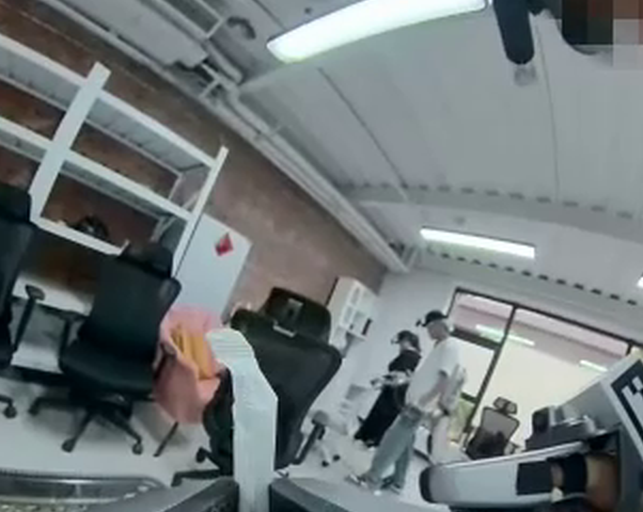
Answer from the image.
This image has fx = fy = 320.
distant one of point column 511, row 391, point column 127, row 348 ... point column 511, row 391
camera distance difference point column 413, row 107 vs point column 30, row 438 ... 5 feet
point column 327, row 116 depth value ... 9 feet
lens-to-point column 351, row 148 distance ... 10 feet
